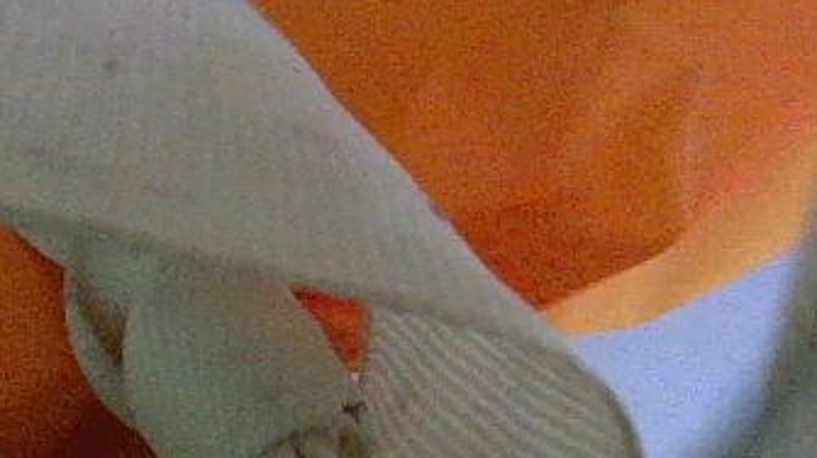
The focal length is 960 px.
Which way in the image should the single knot at pixel column 245, row 400 be dragged so it ends up nearer the ribbon at pixel column 1, row 23, left or right?
=> Left
Scanning the photo bottom row first and moving up, which gets encountered earlier, the single knot at pixel column 245, row 400 or the ribbon at pixel column 1, row 23?
=> The single knot
Nudge the single knot at pixel column 245, row 400 a little leftward in the picture: are the ribbon at pixel column 1, row 23 and the single knot at pixel column 245, row 400 then closer together or further apart?
=> Closer together
